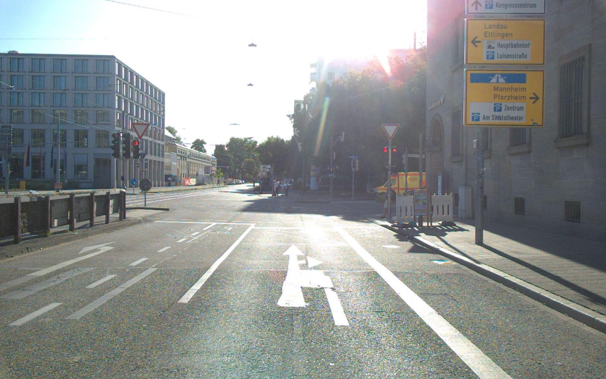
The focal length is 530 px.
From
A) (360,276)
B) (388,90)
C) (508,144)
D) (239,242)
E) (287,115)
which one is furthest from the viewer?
(287,115)

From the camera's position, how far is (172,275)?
28.5ft

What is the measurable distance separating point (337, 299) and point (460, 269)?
3938 mm

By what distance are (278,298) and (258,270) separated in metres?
2.33

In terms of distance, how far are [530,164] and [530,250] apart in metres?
5.96

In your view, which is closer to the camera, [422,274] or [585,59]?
[422,274]

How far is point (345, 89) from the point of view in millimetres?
60346

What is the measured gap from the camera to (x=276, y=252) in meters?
11.9

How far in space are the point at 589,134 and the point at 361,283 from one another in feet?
28.2

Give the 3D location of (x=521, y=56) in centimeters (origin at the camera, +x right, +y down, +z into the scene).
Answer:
(545, -315, 1320)

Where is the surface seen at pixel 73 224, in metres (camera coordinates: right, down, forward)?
(-6.23, 0.91, 14.46)

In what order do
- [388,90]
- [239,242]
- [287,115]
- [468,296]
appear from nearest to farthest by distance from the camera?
[468,296]
[239,242]
[388,90]
[287,115]

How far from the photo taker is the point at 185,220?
2100 centimetres

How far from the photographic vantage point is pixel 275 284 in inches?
315

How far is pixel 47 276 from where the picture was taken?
27.0 feet

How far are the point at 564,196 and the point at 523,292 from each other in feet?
26.1

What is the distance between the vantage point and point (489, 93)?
43.5 feet

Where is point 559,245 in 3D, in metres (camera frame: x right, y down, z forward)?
(6.01, 1.25, 12.35)

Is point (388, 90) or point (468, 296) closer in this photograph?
point (468, 296)

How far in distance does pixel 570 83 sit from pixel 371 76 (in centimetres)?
4915

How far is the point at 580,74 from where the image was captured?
545 inches

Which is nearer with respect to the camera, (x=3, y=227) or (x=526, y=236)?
(x=3, y=227)

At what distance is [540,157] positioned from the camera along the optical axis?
639 inches
